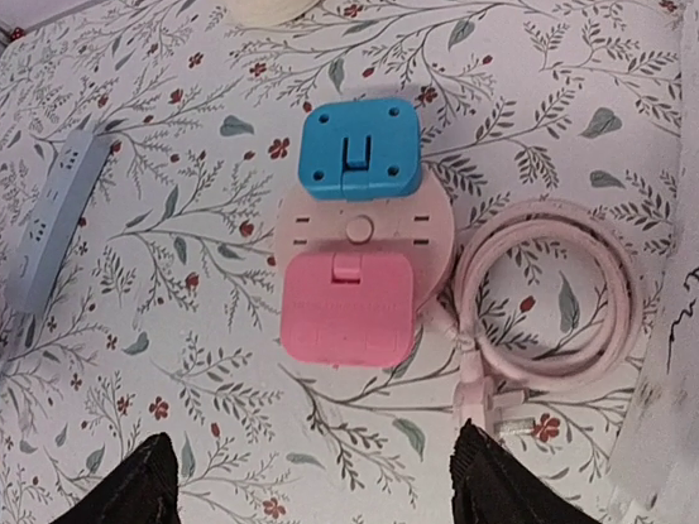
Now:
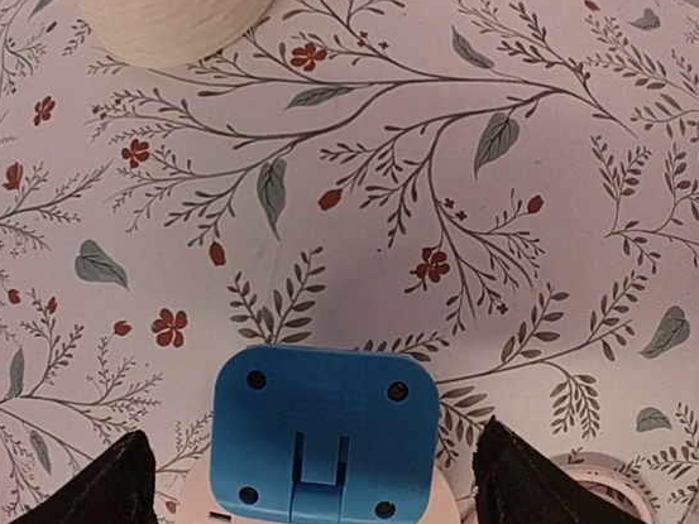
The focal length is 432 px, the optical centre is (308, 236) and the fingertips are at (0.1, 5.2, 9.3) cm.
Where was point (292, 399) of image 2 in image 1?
[341, 123]
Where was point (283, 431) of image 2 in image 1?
[337, 138]
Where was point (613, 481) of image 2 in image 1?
[581, 216]
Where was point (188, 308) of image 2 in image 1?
[290, 135]
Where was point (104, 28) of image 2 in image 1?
[237, 3]
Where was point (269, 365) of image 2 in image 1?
[330, 111]
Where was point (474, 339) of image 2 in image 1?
[457, 128]
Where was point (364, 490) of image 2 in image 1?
[381, 161]
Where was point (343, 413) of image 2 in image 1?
[367, 125]
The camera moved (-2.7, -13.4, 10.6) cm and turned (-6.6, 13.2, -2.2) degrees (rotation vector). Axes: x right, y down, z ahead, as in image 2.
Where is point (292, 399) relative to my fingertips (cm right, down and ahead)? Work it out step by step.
In image 1: (341, 123)
Lens distortion: small
With the camera's turn undone = (341, 123) rotated by (6.6, -13.2, 2.2) degrees = (246, 66)
Shift in y = 66 − 399 = -333 px
Pixels from centre = 66 − 236 = -170 px
Depth = (focal length × move down − pixels from centre × move ahead) / shift = (432 × (-13.4) − (-170) × 10.6) / (-333) = (-5788.8 − (-1802)) / (-333) = -3986.8 / (-333) = 12.0 cm
Right of the camera ≈ -0.5 cm
Down from the camera ≈ 4.8 cm
Offset = (right, down, depth) − fingertips = (-0.5, 4.8, 12.0) − (0.1, 5.2, 9.3) = (-0.6, -0.4, 2.7) cm
Between the fingers? no
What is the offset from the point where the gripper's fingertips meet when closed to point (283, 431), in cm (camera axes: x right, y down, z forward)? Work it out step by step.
In image 1: (337, 138)
Lens distortion: large, but it has little effect on this depth
With the camera's turn undone = (337, 138) rotated by (6.6, -13.2, 2.2) degrees = (241, 82)
Shift in y = 82 − 431 = -349 px
Pixels from centre = 82 − 236 = -154 px
Depth = (focal length × move down − pixels from centre × move ahead) / shift = (432 × (-13.4) − (-154) × 10.6) / (-349) = (-5788.8 − (-1632.4)) / (-349) = -4156.4 / (-349) = 11.9 cm
Right of the camera ≈ -0.7 cm
Down from the camera ≈ 5.8 cm
Offset = (right, down, depth) − fingertips = (-0.7, 5.8, 11.9) − (0.1, 5.2, 9.3) = (-0.8, 0.6, 2.6) cm
Between the fingers? no
